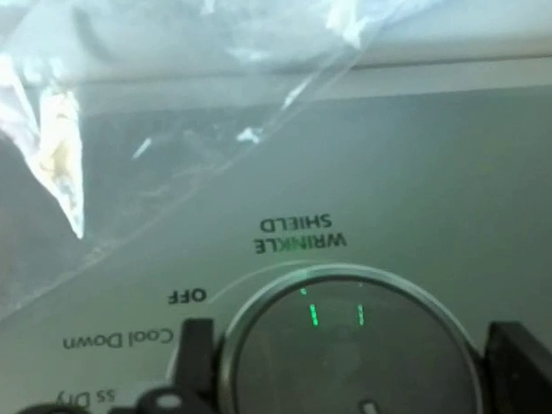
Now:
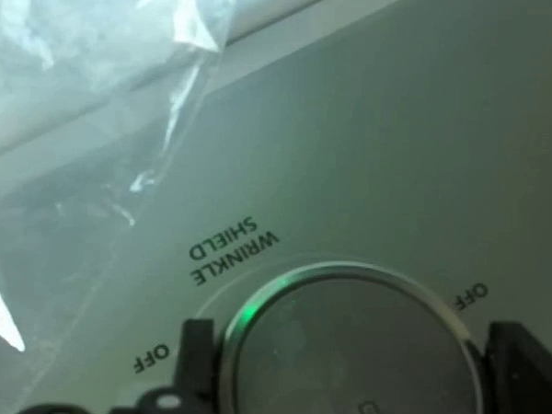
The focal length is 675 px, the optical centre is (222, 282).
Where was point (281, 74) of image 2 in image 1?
[406, 107]
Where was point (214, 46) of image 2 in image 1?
[357, 45]
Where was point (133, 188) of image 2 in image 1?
[238, 137]
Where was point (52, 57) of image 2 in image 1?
[213, 5]
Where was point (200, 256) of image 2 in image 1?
[268, 229]
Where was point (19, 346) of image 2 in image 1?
[79, 233]
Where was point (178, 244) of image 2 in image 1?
[252, 211]
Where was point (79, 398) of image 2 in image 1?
[109, 303]
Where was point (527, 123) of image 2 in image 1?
out of view
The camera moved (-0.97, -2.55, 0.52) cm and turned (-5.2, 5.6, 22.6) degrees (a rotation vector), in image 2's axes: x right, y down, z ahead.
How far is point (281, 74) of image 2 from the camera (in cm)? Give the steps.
Same point in image 1: (406, 107)
Lens distortion: small
With the camera's turn undone = (406, 107) rotated by (5.2, -5.6, -22.6) degrees = (249, -1)
Disparity in y = -1 - 74 = -75 px
Pixels from centre = -1 - 282 = -283 px
Depth = (focal length · move down - pixels from centre · move ahead) / disparity = (675 · (-2.55) - (-283) · 0.52) / (-75) = (-1721.25 - (-147.16)) / (-75) = -1574.09 / (-75) = 21.0 cm
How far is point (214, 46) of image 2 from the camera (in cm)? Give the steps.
Same point in image 1: (357, 45)
Lens distortion: small
With the camera's turn undone = (357, 45) rotated by (5.2, -5.6, -22.6) degrees = (179, -45)
Disparity in y = -45 - 46 = -91 px
Pixels from centre = -45 - 282 = -327 px
Depth = (focal length · move down - pixels from centre · move ahead) / disparity = (675 · (-2.55) - (-327) · 0.52) / (-91) = (-1721.25 - (-170.04)) / (-91) = -1551.21 / (-91) = 17.0 cm
